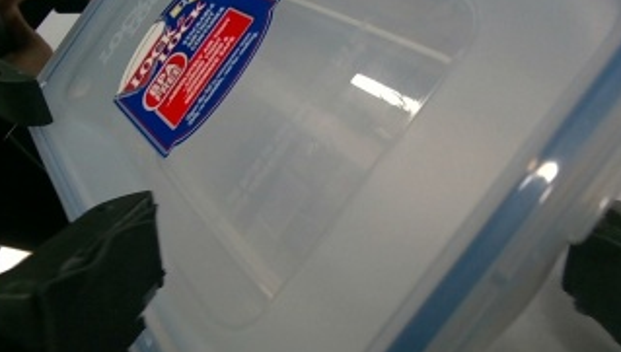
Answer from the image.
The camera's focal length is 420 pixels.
> I want to know how far point (137, 230) is from the camera. (Unit: cm) Tell me briefly.
7.9 cm or so.
> For this image, determine the depth of point (47, 255). (Unit: cm) Tell me briefly.
Somewhere near 7.1 cm.
> Compute the depth of point (135, 281) in camera coordinates. (Unit: cm) Answer in a sentence.
The camera is 7.8 cm from point (135, 281).
